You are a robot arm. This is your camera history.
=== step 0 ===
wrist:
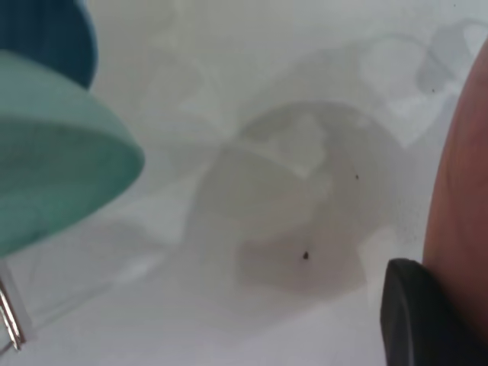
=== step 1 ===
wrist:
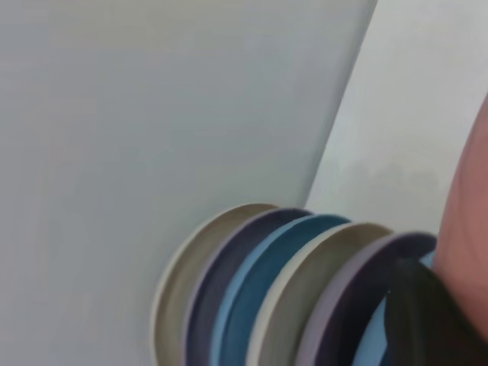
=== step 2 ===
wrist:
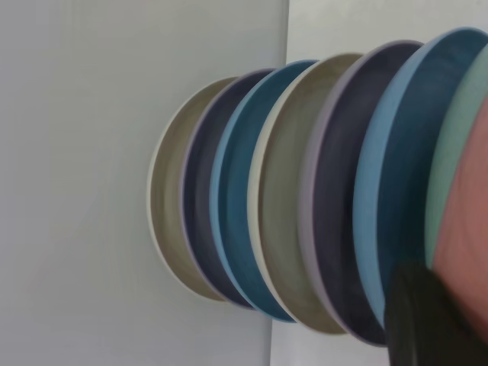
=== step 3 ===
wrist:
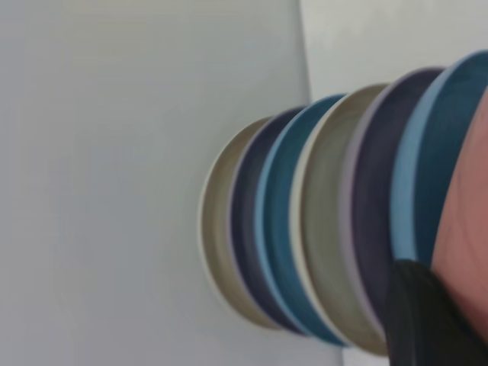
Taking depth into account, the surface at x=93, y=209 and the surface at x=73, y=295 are 6.2 cm apart.
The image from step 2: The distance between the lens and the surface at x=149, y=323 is 38.6 cm.
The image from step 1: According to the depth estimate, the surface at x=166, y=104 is 38.0 cm from the camera.
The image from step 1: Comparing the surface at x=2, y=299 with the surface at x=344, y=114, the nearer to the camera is the surface at x=2, y=299.
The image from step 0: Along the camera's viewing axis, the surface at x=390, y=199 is 32.5 cm out.
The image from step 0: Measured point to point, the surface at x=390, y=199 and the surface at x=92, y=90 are 20.5 cm apart.
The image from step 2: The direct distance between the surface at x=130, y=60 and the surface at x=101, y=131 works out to 6.1 cm.
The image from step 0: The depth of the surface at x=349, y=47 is 33.1 cm.
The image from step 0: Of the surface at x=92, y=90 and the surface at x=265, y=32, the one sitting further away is the surface at x=265, y=32.
